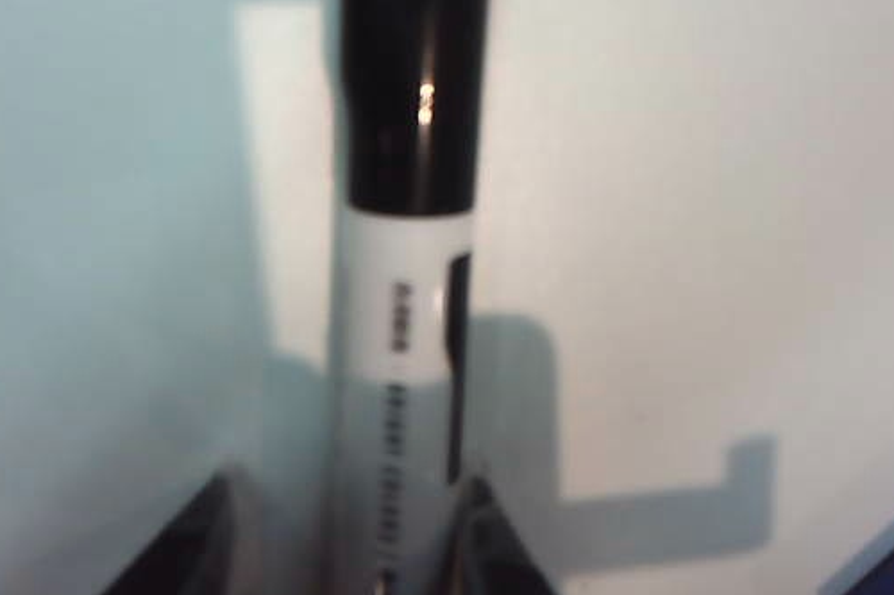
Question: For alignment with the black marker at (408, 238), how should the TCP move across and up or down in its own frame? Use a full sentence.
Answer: Relative to where the gripper currently aims, the black marker at (408, 238) lies 0.3 inches to the right and 1.5 inches up.

